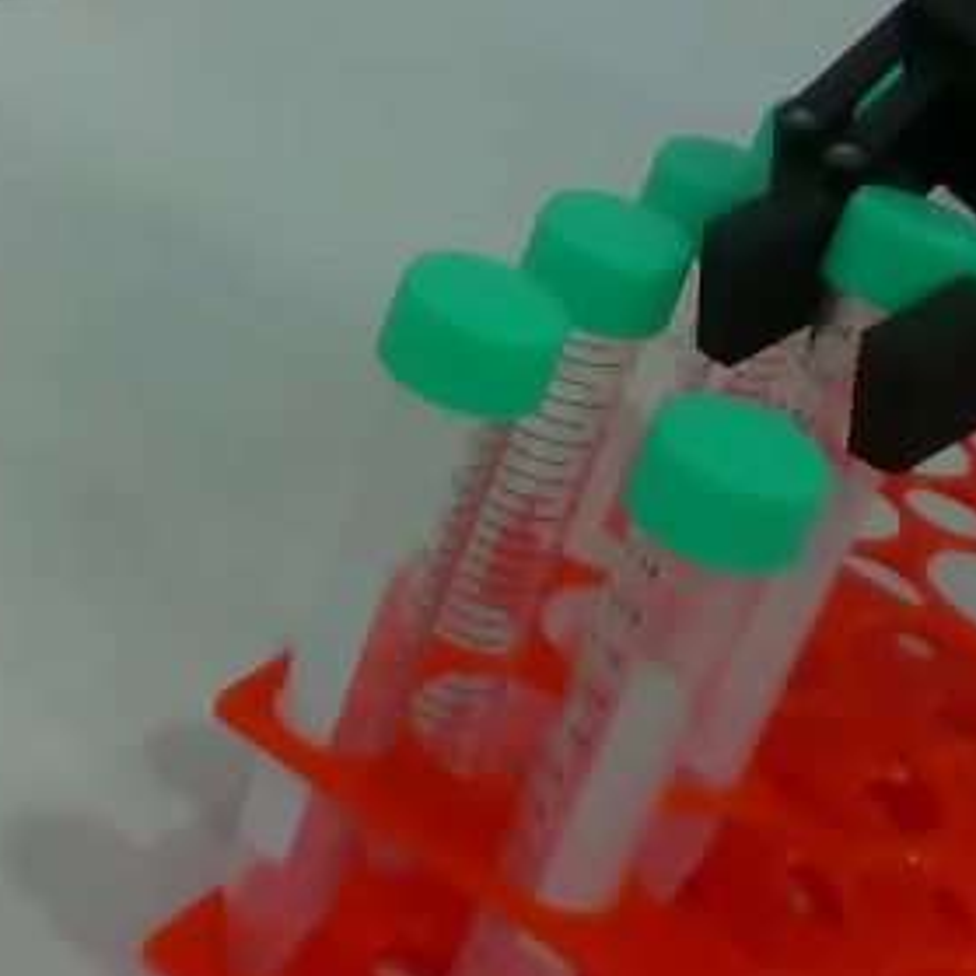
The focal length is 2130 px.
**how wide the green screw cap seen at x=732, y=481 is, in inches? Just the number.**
0.8

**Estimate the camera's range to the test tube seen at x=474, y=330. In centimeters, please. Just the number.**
24.7

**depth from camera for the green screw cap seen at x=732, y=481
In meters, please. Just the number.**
0.233

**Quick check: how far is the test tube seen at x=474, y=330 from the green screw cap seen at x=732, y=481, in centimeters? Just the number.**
3.5

